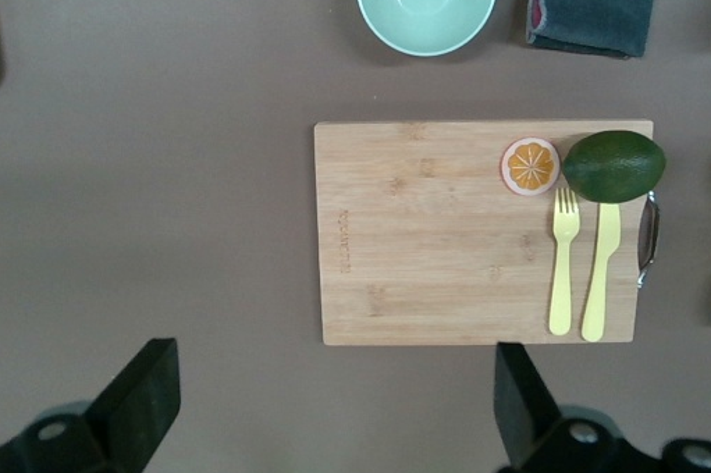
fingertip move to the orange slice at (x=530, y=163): right 6.4 inches, up 0.5 inches and forward 14.3 inches
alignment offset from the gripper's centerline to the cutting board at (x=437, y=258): right 3.0 inches and down 3.4 inches
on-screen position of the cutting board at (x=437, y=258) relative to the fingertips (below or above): above
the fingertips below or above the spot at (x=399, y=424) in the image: above
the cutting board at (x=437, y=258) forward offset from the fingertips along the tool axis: 14.9 inches
